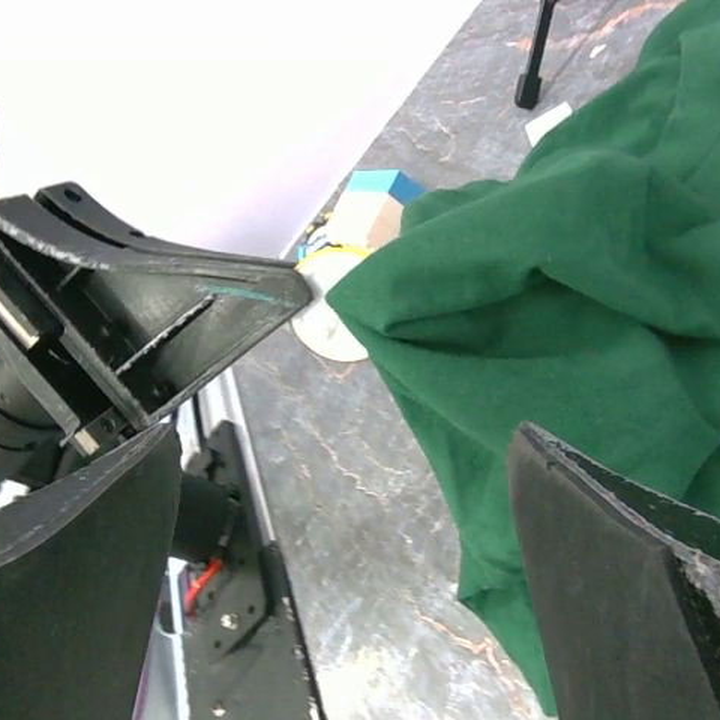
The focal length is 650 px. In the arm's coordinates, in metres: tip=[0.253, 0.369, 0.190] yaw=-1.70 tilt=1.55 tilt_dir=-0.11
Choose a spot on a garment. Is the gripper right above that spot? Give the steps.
Garment: at (615, 299)
Spot straight below the gripper: (675, 604)
Gap right in the picture ≈ 0.042 m, after correcting for the viewing angle (in raw pixels, the point is left of the landing spot)
Gap up in the picture ≈ 0.072 m
Picture right, in the arm's axes = (cos(yaw), sin(yaw)) = (cos(-1.70), sin(-1.70)) = (-0.129, -0.992)
Picture up, in the arm's axes = (-sin(yaw), cos(yaw)) = (0.992, -0.129)
Move = gap right × picture right + gap up × picture up = 0.042 × (-0.129, -0.992) + 0.072 × (0.992, -0.129) = (0.066, -0.051) m
Target = tip + move = (0.253, 0.369) + (0.066, -0.051) = (0.319, 0.318) m
Length of the move = √(0.066² + (-0.051)²) = 0.083 m
Lined up (within 0.02 m)? 0.083 ≥ 0.02, so no
